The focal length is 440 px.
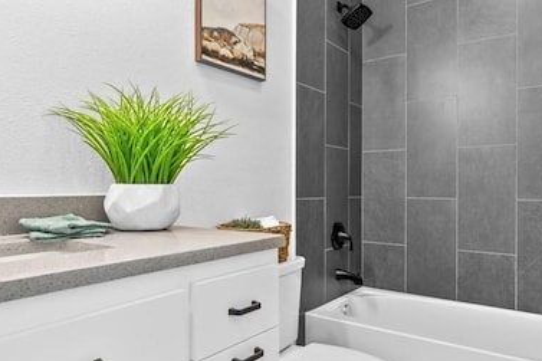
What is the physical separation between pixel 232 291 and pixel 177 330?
0.19m

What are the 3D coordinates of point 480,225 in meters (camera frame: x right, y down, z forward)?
(1.20, 0.26, 2.49)

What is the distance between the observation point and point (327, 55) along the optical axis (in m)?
2.56

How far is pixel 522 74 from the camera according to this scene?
2395mm

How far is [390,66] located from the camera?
285 centimetres

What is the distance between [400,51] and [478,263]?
1.39 m

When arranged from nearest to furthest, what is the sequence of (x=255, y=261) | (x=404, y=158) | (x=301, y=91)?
(x=255, y=261), (x=301, y=91), (x=404, y=158)

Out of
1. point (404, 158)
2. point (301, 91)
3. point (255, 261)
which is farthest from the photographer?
point (404, 158)

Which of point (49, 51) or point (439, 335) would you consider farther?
point (439, 335)

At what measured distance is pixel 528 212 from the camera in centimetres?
235

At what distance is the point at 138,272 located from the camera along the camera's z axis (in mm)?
796

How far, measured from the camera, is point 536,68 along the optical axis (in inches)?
92.5

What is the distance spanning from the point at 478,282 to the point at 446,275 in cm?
18

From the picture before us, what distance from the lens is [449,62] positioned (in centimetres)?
262

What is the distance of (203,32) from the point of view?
5.71 feet

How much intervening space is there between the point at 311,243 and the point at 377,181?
764 mm

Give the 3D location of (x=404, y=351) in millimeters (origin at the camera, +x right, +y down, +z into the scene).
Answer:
(633, 810, 2047)

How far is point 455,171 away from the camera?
8.48 feet

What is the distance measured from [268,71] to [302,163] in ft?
1.69

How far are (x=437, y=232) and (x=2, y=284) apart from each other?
2465mm

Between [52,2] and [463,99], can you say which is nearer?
[52,2]

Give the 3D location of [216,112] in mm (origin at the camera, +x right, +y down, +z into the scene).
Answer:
(-226, -280, 1833)
